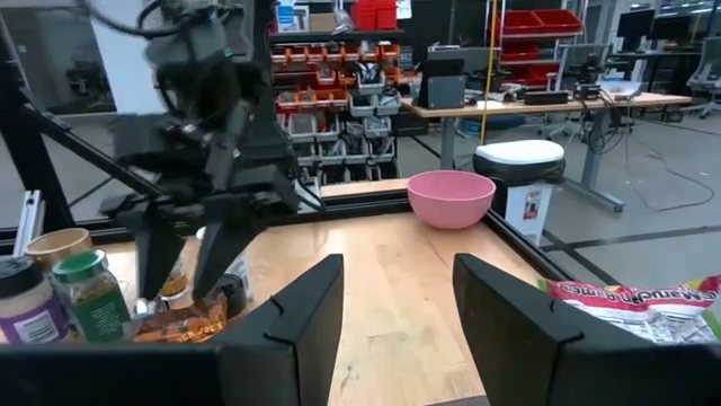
For someone standing across from the camera and looking straight back at it, is the ramen packet at 665,314 to the right or left of the spice jar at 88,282?
left
Suppose a straight sweep across the picture passes the ramen packet at 665,314 and then the spice jar. Does it end on the right or left side?
left
